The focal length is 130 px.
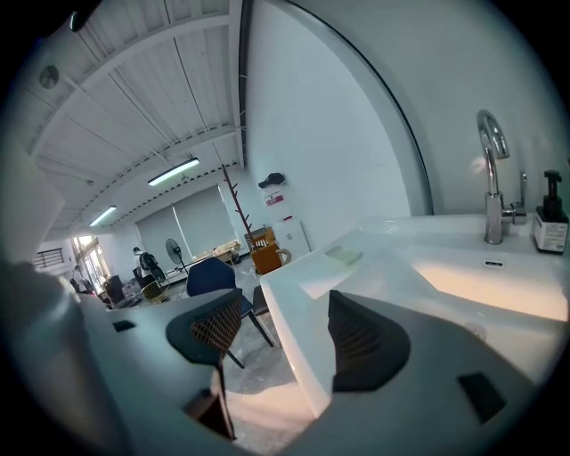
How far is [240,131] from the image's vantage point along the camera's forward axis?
2236mm

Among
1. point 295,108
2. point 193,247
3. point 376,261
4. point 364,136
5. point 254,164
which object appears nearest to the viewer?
point 376,261

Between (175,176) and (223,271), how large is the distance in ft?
10.947

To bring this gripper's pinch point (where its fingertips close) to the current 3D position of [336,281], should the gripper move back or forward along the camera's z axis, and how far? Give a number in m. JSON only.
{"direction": "forward", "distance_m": 0.222}

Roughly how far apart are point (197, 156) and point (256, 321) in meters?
3.453

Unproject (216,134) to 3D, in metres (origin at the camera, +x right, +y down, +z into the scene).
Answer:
(-1.299, -1.724, 2.119)

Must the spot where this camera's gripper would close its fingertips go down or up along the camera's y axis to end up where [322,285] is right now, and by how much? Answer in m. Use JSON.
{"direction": "down", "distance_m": 0.107}

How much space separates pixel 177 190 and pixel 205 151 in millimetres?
1547

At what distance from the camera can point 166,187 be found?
118.31 inches

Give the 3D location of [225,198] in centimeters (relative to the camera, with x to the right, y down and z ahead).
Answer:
(-174.2, -79.6, 372.5)

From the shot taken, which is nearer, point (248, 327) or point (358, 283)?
point (358, 283)

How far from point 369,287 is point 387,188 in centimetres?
35.8

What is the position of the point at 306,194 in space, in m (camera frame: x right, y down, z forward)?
(0.175, -0.246, 1.054)

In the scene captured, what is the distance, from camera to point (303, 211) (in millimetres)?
1250

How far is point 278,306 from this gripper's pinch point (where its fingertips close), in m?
0.231

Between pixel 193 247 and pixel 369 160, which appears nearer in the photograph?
pixel 369 160

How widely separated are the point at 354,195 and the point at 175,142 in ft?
9.938

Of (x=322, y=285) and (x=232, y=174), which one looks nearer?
(x=322, y=285)

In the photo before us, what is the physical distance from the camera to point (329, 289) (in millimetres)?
309

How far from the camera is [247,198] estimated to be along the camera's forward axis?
406.6cm

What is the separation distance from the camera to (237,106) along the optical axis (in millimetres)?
1597

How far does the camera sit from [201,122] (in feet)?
5.797

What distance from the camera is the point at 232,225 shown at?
3861 millimetres

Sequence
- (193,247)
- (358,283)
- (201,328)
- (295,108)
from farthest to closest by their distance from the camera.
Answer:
(193,247)
(295,108)
(358,283)
(201,328)

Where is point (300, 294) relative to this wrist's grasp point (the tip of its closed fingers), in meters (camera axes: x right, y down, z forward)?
(0.048, 0.127, 0.219)

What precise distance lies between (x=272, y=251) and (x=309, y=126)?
1751 millimetres

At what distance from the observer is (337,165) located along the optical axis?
611mm
